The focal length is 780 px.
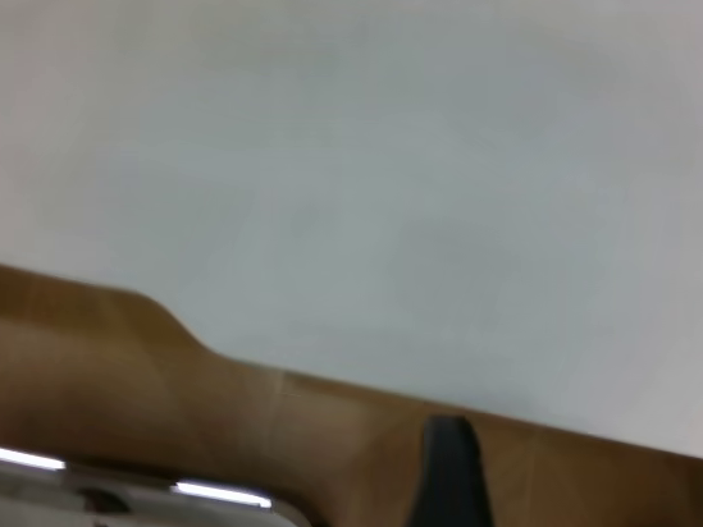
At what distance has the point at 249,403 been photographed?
4.126 feet

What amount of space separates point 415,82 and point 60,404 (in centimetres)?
101.7

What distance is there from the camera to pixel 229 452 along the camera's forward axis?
49.14 inches

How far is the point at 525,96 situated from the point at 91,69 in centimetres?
25.1

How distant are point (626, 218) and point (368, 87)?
0.536ft

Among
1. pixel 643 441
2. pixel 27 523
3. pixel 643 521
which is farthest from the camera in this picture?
pixel 643 521

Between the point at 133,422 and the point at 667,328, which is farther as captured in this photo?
the point at 133,422

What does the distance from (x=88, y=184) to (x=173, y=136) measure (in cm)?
5.5

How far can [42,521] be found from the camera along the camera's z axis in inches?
27.28

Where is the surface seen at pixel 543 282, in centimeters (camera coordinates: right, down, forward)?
(10.7, 1.0, 43.6)

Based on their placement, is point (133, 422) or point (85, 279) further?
point (133, 422)

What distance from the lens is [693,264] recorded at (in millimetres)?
439

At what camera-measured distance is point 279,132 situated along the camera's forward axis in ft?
1.463

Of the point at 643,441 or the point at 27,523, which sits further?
the point at 27,523

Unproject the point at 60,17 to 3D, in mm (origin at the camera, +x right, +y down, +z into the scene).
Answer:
(-170, -144, 454)

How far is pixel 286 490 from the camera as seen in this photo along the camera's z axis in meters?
1.238

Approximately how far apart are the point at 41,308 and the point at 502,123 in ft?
3.420

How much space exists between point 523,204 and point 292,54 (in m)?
0.158

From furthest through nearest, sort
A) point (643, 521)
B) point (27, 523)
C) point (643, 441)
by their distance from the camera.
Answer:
point (643, 521)
point (27, 523)
point (643, 441)

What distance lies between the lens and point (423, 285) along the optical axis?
1.426ft

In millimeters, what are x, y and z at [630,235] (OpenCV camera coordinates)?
(155, -15, 440)

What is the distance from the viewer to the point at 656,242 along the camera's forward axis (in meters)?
0.440

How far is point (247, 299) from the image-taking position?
43.2cm
